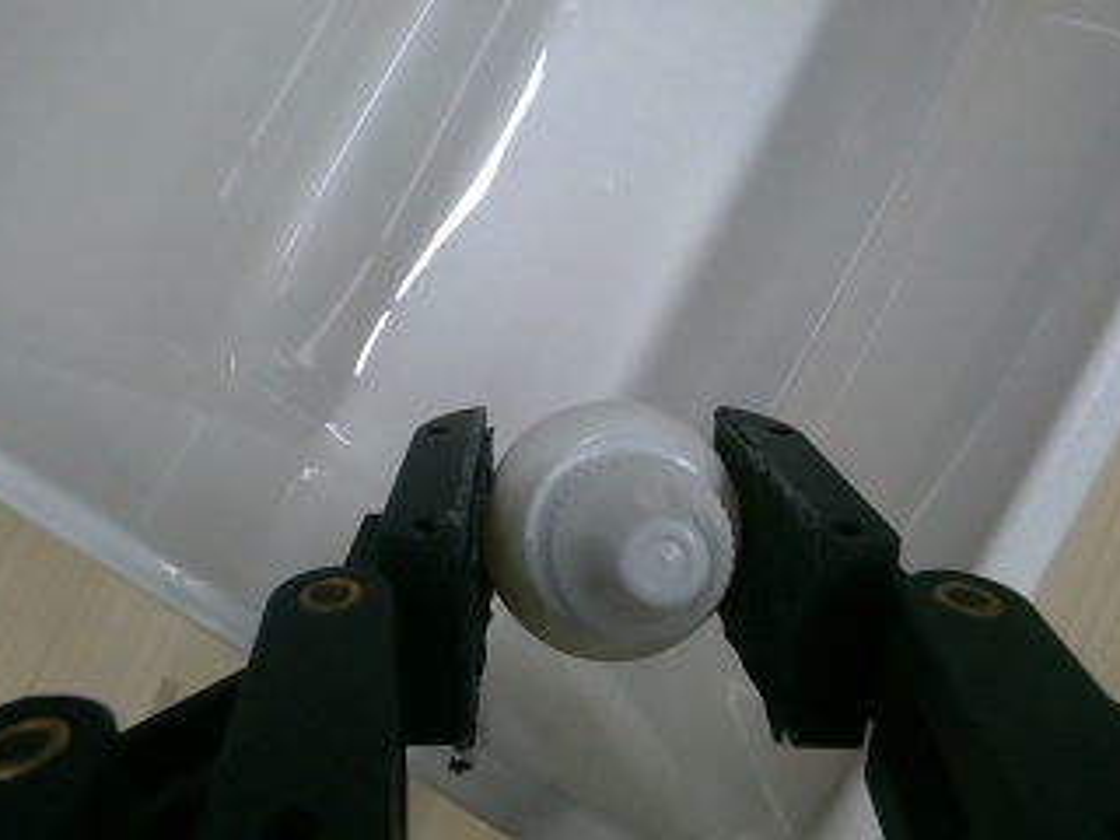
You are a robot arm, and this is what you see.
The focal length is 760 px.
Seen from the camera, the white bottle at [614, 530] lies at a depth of 8.3 cm.
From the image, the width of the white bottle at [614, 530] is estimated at 2.8 cm.
